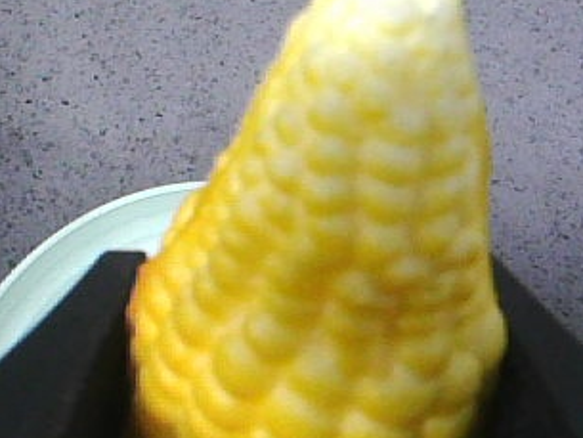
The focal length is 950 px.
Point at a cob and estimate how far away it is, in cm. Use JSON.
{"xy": [316, 320], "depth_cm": 8.5}
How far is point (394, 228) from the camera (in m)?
0.082
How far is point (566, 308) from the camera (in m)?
0.405
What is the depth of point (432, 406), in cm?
8.9
